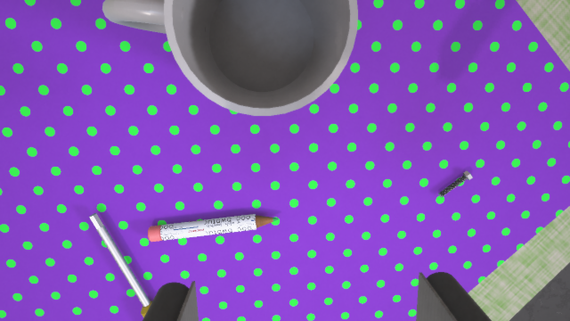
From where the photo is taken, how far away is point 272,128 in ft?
0.840

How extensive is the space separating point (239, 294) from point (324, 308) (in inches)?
2.62

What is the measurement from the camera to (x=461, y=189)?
10.82 inches

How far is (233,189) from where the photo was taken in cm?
26.4

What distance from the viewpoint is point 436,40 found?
0.249 meters

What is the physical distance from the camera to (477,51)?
0.827 feet

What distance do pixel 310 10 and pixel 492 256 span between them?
8.91 inches

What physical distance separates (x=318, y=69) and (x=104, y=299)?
0.228 m

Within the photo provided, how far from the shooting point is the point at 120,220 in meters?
0.265

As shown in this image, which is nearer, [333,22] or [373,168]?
[333,22]

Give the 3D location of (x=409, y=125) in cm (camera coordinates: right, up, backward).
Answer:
(8.6, 2.4, -26.1)

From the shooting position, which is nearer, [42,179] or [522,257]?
[42,179]

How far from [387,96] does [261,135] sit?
8.9 cm

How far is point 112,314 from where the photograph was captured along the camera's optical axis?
0.924 ft

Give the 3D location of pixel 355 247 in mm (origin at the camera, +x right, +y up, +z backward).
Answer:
(52, -64, -281)

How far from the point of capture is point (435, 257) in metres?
0.287

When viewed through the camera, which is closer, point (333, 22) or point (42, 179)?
point (333, 22)
